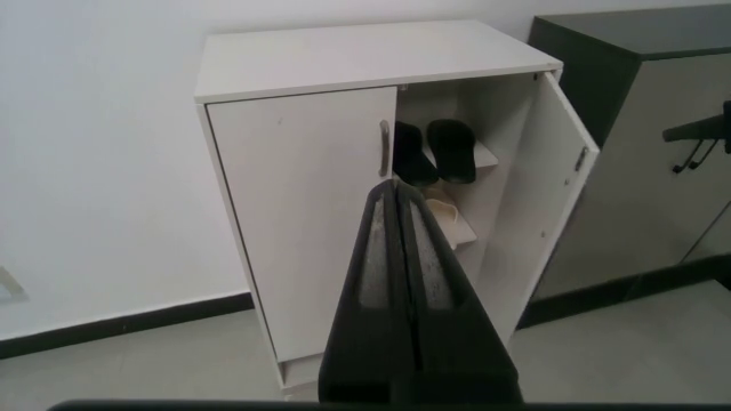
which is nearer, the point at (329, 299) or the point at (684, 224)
the point at (329, 299)

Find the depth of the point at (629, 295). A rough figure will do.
127 cm

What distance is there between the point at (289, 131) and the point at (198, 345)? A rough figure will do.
84 cm

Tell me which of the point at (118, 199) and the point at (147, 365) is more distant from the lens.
the point at (147, 365)

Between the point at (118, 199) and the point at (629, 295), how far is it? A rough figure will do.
154 cm

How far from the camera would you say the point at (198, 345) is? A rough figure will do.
108 cm

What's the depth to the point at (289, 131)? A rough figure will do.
52 cm

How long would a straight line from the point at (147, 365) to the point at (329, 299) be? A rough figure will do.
63 cm

